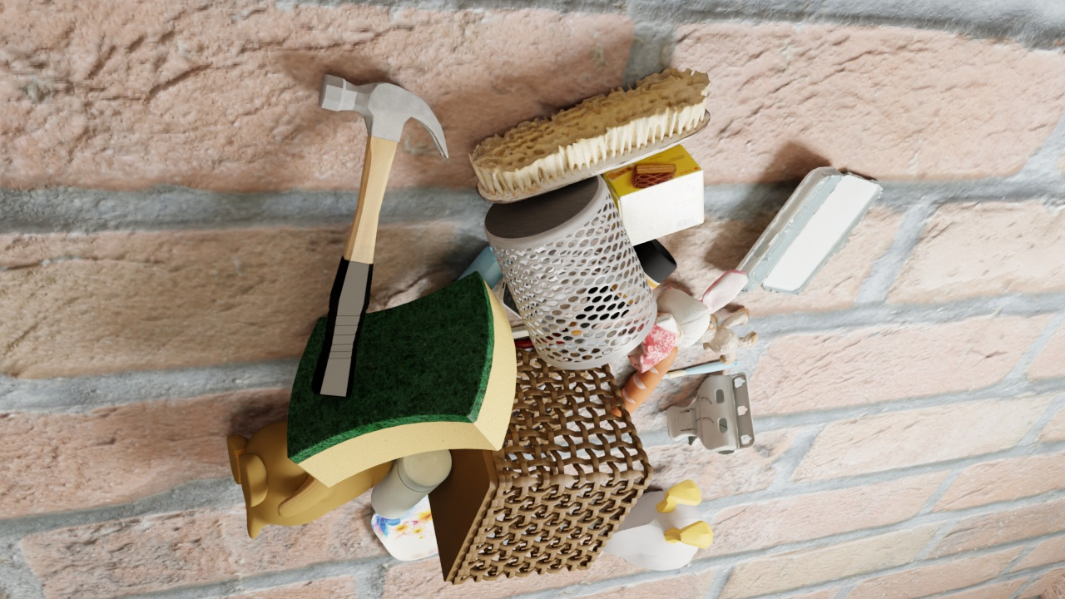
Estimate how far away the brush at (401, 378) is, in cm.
86.8
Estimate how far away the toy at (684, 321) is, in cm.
101.5
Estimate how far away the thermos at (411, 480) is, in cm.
108.1
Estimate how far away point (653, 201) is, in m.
0.886
